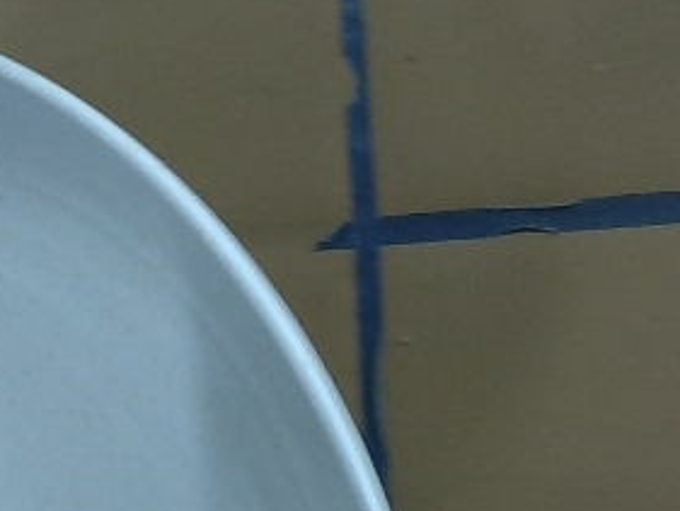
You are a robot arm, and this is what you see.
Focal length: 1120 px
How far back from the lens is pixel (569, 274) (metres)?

Approx. 0.350 metres.

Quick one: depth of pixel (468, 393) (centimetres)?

Approx. 36.4 centimetres.

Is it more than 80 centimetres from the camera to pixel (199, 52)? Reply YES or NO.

NO.

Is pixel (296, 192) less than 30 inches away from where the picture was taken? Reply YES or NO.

YES.

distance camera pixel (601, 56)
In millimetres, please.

Approx. 346 millimetres.

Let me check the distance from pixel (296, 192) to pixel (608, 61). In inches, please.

Approx. 4.6 inches.

